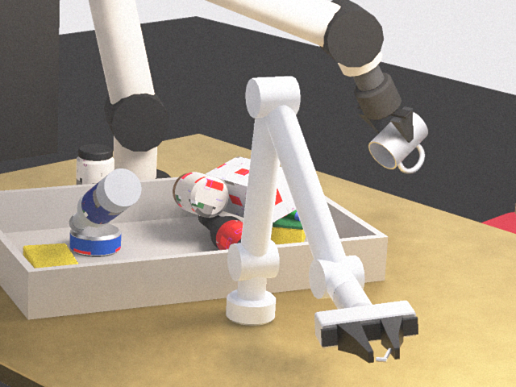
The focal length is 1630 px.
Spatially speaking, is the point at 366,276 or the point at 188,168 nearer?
the point at 366,276

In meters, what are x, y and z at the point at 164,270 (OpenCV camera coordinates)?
(-0.142, 0.117, 2.485)

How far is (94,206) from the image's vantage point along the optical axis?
253.5 cm

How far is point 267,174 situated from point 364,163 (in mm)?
4065

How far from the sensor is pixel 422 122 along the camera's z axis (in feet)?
10.209

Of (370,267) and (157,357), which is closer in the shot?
(157,357)

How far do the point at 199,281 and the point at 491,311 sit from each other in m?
0.458

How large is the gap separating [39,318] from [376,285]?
56.1 cm

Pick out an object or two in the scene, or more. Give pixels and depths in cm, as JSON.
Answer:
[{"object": "mug", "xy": [397, 147], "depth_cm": 308.2}, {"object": "can", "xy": [96, 241], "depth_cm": 267.3}]

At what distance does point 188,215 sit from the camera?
2.914 metres

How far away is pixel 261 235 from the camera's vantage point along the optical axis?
2.403 meters

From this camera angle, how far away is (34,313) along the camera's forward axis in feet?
7.926

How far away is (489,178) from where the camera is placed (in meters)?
6.288

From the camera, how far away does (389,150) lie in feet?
10.086

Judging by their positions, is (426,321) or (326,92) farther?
(326,92)

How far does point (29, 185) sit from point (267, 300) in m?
0.782

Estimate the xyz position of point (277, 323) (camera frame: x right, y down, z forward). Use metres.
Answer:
(0.030, 0.196, 2.452)

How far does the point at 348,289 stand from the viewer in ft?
7.271
